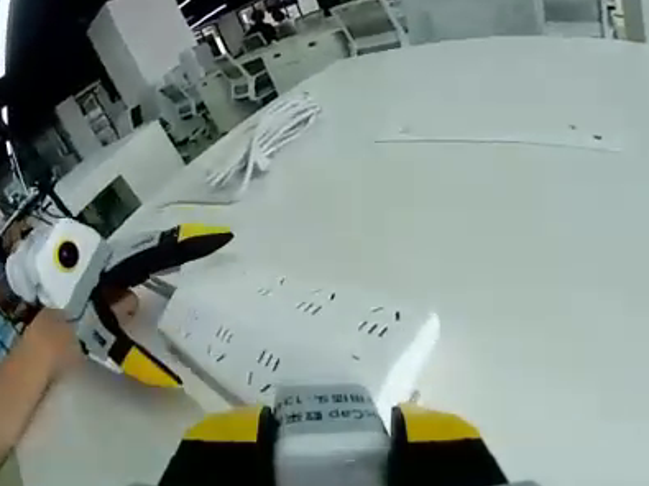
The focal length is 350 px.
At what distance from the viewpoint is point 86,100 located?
433.4cm

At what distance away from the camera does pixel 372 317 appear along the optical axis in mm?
192

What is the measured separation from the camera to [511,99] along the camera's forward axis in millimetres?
391

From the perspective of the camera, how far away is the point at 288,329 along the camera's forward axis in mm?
208

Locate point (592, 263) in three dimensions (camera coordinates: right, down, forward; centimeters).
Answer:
(17.7, 1.1, 18.0)

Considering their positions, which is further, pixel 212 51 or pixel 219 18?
pixel 219 18

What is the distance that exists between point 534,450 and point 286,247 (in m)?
0.260

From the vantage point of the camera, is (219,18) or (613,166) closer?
(613,166)

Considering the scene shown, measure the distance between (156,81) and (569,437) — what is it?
16.402 ft

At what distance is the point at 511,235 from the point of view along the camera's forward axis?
0.227m

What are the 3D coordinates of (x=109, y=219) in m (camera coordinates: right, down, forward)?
(-1.650, -0.200, 2.293)

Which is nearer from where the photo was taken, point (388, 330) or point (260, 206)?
point (388, 330)

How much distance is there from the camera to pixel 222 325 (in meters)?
0.231

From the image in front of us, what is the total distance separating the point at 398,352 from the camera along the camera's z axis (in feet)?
0.518

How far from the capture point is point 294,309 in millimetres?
221

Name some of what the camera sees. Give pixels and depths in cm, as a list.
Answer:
- charger (327, 427): 9.7 cm

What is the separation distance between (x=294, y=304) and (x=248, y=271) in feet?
0.199

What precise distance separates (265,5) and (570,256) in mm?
5622
